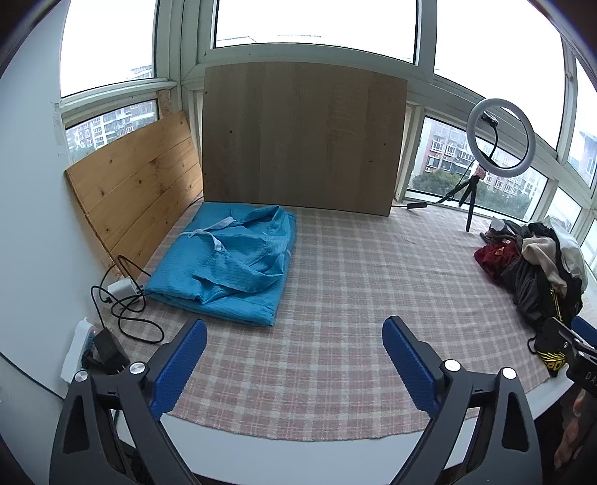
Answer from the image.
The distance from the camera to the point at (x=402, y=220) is 64.0 cm.
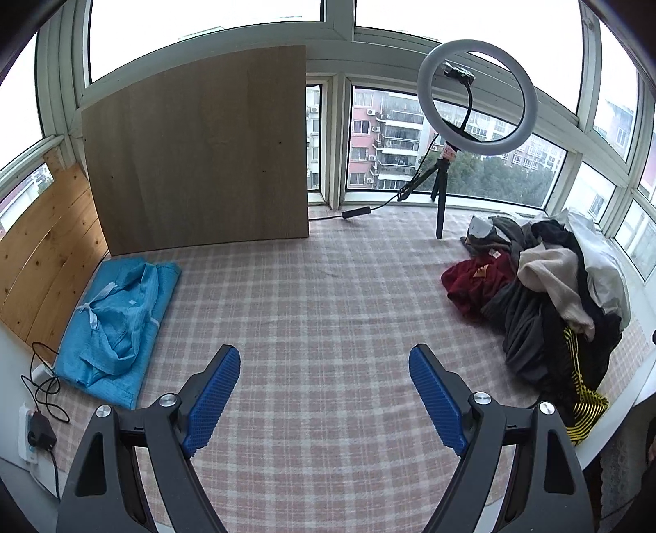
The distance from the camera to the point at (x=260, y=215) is 51.6 cm.
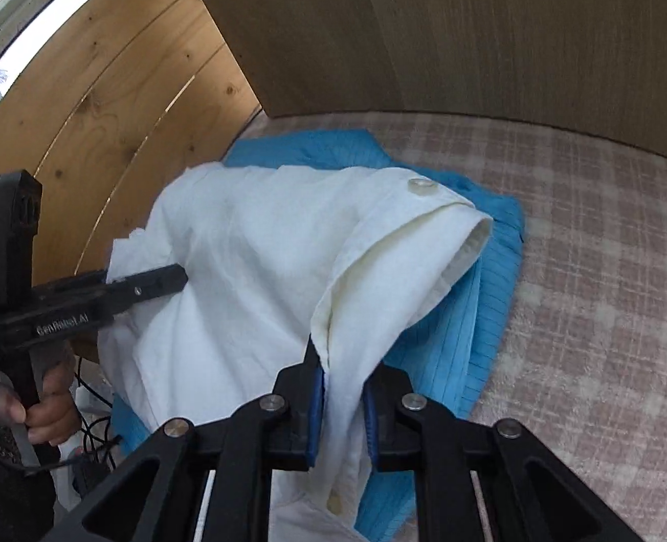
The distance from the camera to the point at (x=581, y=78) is 13.7 cm.
